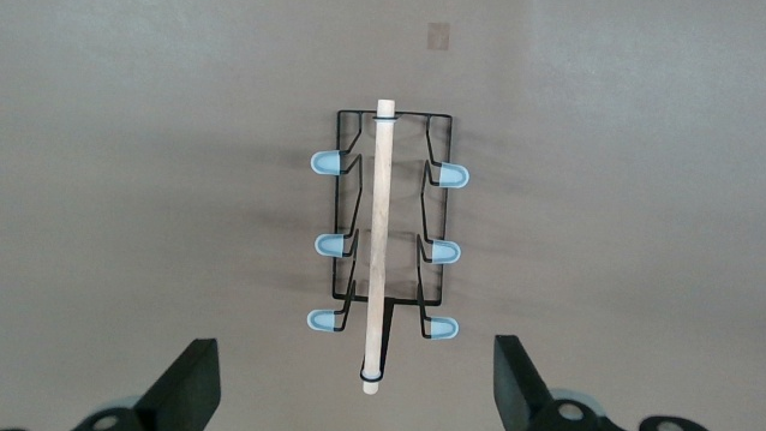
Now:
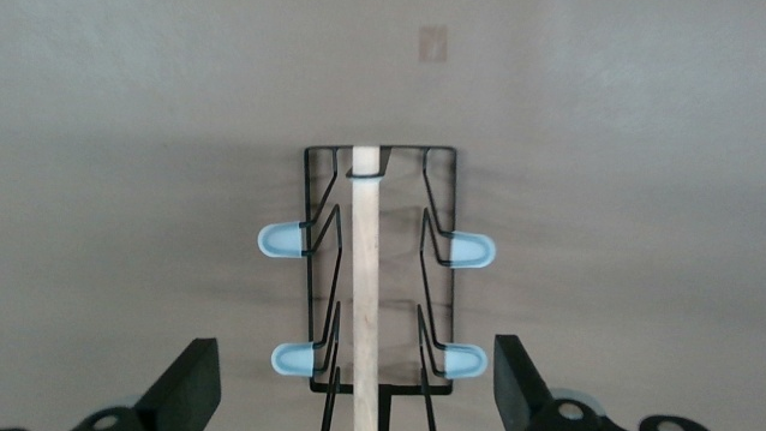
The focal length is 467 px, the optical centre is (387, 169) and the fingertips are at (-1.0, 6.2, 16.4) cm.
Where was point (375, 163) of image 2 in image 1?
[391, 111]
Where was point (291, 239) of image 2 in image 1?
[333, 162]
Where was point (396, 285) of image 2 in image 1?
[402, 220]
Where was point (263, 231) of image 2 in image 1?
[315, 154]
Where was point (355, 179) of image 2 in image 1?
[378, 120]
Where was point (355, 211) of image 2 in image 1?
[377, 143]
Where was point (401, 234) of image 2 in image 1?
[408, 180]
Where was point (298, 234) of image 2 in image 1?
[338, 158]
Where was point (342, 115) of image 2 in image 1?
[367, 88]
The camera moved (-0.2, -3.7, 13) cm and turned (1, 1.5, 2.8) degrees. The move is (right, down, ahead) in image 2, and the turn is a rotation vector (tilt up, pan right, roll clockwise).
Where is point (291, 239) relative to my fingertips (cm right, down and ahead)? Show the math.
Match in image 1: (333, 162)
Lens distortion: small
Corrected for the turn = (333, 162) rotated by (-1, -1.5, -2.8) degrees = (320, 173)
Parallax in y = 173 - 239 = -66 px
Pixels from centre = 173 - 169 = 4 px
Depth = (focal length × move down - pixels from centre × move ahead) / parallax = (467 × (-3.7) - 4 × 13) / (-66) = (-1727.9 - 52) / (-66) = -1779.9 / (-66) = 27.0 cm
Right of the camera = (x - centre x) × depth / focal length = (291 - 387) × 27.0 / 467 = -5.6 cm
Down from the camera = (y - centre y) × depth / focal length = (239 - 169) × 27.0 / 467 = 4.0 cm
From the fingertips = (right, down, depth) - fingertips = (-5.6, 4.0, 27.0) - (-1.0, 6.2, 16.4) = (-4.6, -2.2, 10.6) cm
Between the fingers? no
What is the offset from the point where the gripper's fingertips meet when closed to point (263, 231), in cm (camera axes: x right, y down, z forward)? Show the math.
Match in image 1: (315, 154)
Lens distortion: small
Corrected for the turn = (315, 154) rotated by (-1, -1.5, -2.8) degrees = (302, 166)
Parallax in y = 166 - 231 = -65 px
Pixels from centre = 166 - 169 = -3 px
Depth = (focal length × move down - pixels from centre × move ahead) / parallax = (467 × (-3.7) - (-3) × 13) / (-65) = (-1727.9 - (-39)) / (-65) = -1688.9 / (-65) = 26.0 cm
Right of the camera = (x - centre x) × depth / focal length = (263 - 387) × 26.0 / 467 = -6.9 cm
Down from the camera = (y - centre y) × depth / focal length = (231 - 169) × 26.0 / 467 = 3.5 cm
From the fingertips = (right, down, depth) - fingertips = (-6.9, 3.5, 26.0) - (-1.0, 6.2, 16.4) = (-5.9, -2.7, 9.6) cm
Between the fingers? no
